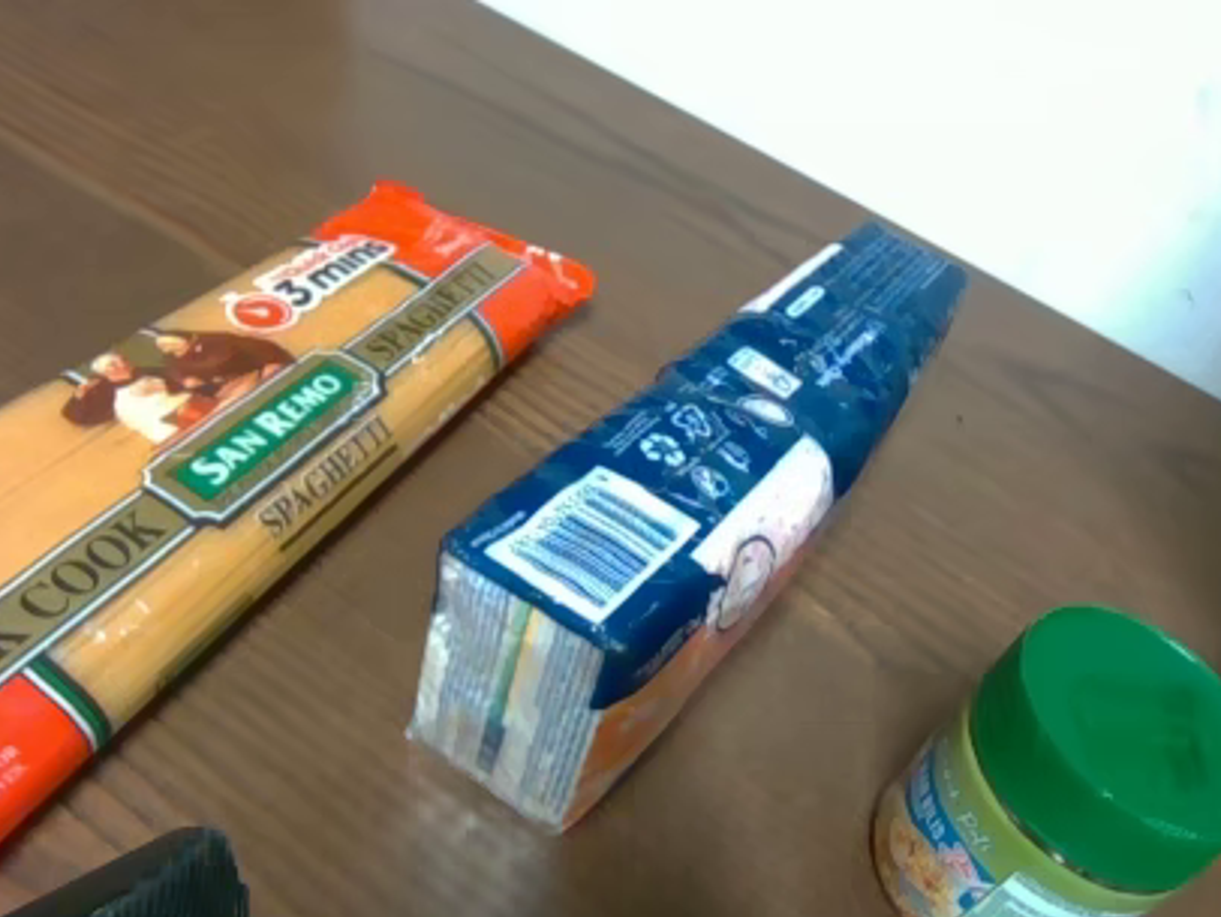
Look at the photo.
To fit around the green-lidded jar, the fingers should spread 6 cm.
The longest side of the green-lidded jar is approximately 10 cm.
